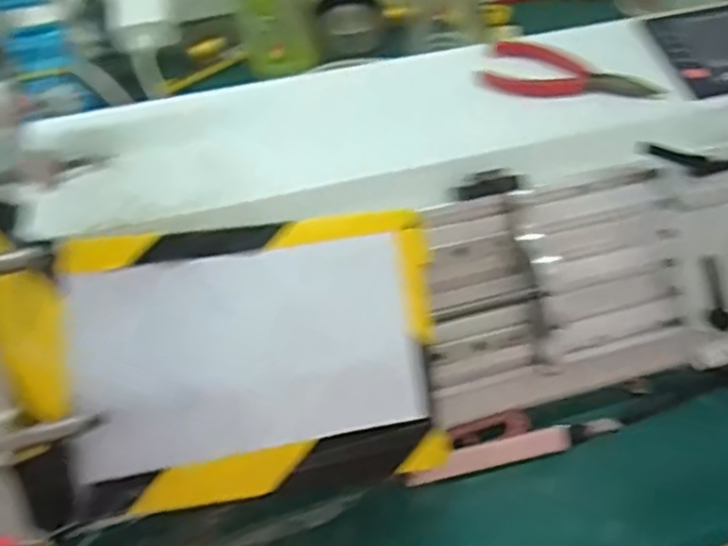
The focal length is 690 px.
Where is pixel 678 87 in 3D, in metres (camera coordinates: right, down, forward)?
(0.216, -0.129, 0.449)

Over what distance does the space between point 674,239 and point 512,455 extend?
17.5 cm

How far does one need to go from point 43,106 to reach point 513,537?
349mm

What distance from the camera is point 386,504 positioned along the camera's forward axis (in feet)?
1.465

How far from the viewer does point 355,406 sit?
38.6 centimetres

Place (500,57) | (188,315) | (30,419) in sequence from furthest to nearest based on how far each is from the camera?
(500,57), (188,315), (30,419)

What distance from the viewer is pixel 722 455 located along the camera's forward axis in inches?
16.74

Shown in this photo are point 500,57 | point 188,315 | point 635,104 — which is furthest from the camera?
point 500,57

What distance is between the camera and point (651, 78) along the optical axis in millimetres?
454

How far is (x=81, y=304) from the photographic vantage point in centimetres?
39.5

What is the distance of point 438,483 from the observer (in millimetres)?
445

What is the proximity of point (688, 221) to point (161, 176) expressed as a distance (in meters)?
0.325

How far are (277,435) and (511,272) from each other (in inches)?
6.44

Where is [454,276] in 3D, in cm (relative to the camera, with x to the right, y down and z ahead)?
(5.5, 0.2, 41.6)

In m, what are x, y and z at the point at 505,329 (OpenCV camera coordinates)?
(0.089, 0.036, 0.426)

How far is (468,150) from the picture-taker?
0.441m

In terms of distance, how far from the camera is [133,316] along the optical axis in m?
0.397

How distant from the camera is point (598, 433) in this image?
17.38 inches

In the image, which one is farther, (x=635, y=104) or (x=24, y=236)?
(x=635, y=104)

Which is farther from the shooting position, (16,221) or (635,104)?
(635,104)

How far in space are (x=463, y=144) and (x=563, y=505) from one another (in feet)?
0.780

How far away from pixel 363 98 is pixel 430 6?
0.964ft

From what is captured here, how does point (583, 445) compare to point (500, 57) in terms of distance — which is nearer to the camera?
point (583, 445)
